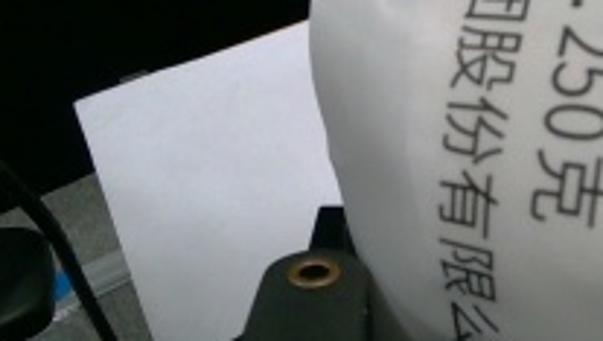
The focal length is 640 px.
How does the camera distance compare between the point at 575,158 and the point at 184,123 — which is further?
the point at 184,123

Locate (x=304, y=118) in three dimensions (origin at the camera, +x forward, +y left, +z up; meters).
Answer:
(0.360, -0.003, 0.030)

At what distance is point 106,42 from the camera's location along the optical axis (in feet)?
3.725

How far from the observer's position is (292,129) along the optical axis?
354mm

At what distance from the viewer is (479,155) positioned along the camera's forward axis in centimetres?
6.3

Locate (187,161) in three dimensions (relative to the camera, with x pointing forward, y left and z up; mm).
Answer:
(352, 58, 5)

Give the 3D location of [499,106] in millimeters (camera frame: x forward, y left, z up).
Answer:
(62, -20, 6)

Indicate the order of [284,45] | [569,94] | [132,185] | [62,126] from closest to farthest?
1. [569,94]
2. [132,185]
3. [284,45]
4. [62,126]

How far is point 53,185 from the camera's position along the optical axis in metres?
1.253

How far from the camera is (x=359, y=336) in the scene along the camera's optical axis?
2.75 inches

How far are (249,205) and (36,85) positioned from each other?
3.066ft

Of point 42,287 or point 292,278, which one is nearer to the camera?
point 292,278

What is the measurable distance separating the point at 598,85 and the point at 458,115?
14 millimetres

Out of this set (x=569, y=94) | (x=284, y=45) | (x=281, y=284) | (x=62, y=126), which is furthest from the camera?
(x=62, y=126)

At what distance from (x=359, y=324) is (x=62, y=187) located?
4.165 feet

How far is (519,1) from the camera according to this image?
62mm

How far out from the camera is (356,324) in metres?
0.072

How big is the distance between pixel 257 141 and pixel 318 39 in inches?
10.95

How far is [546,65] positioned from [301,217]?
0.241m

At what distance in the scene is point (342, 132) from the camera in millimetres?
76

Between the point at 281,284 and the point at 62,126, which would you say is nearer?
the point at 281,284

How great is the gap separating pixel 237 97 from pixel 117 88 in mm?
88

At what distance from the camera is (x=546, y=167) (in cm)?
6.0
